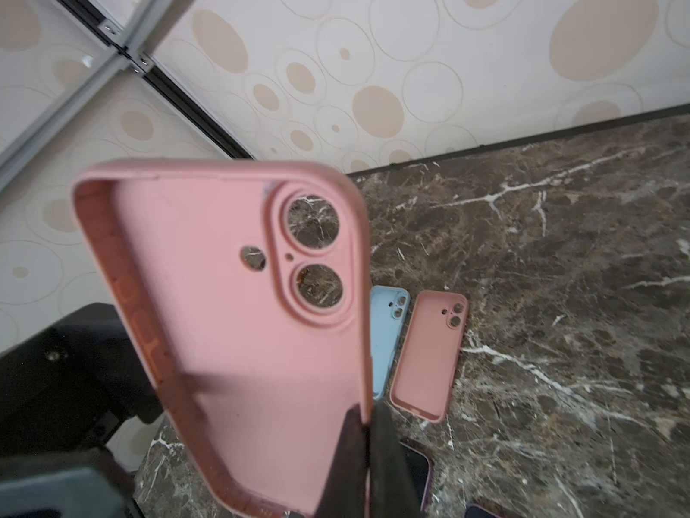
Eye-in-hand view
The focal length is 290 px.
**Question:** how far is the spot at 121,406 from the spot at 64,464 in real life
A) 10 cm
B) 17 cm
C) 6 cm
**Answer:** A

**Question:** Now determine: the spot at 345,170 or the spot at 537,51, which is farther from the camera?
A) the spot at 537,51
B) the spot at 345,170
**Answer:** B

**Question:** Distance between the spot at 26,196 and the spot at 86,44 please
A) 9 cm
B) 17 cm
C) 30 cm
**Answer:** C

